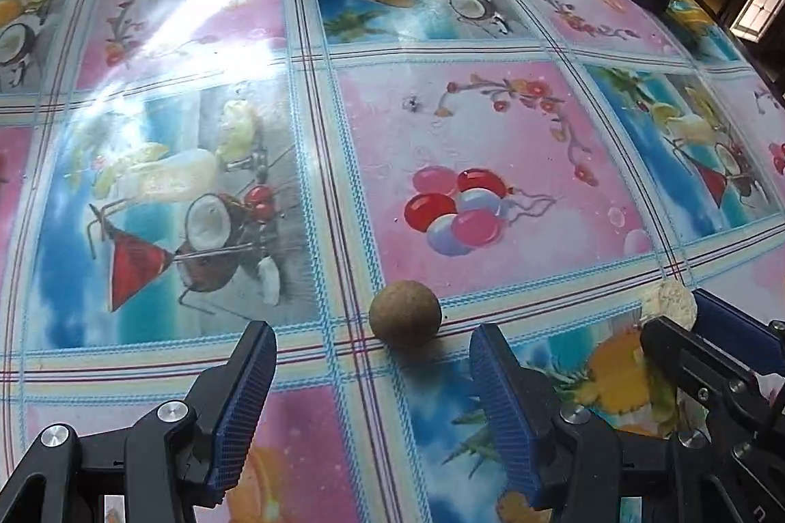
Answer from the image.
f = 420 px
Q1. Exceeds 0.4 inches in width: the brown round fruit at pixel (404,315)? Write 1 for yes and 0 for no.
A1. 1

Q2. distance from camera to the brown round fruit at pixel (404,315)?
A2. 4.9 inches.

